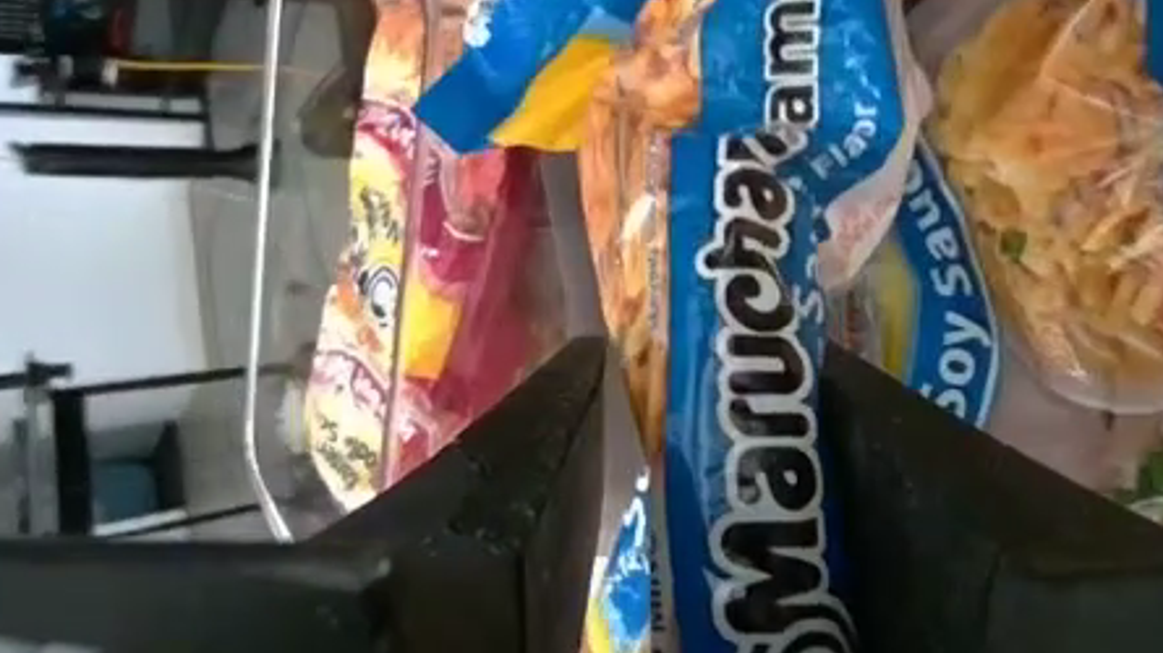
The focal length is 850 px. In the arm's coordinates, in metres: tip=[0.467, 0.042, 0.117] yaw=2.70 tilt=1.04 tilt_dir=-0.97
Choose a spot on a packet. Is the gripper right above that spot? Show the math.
Packet: pixel (1093, 301)
Where the gripper would land: (939, 352)
Offset right in the image: about 0.013 m
Offset up in the image: about 0.007 m
Image right, in the arm's axes = (cos(yaw), sin(yaw)) = (cos(2.70), sin(2.70)) = (-0.904, 0.427)
Image up, in the arm's axes = (-sin(yaw), cos(yaw)) = (-0.427, -0.904)
Move = offset right * image right + offset up * image up = 0.013 * (-0.904, 0.427) + 0.007 * (-0.427, -0.904) = (-0.015, -0.001) m
Goal = tip + move = (0.467, 0.042) + (-0.015, -0.001) = (0.452, 0.041) m
Distance to move = sqrt((-0.015)^2 + (-0.001)^2) = 0.015 m
Lined up (within 0.02 m)? 0.015 < 0.02, so yes
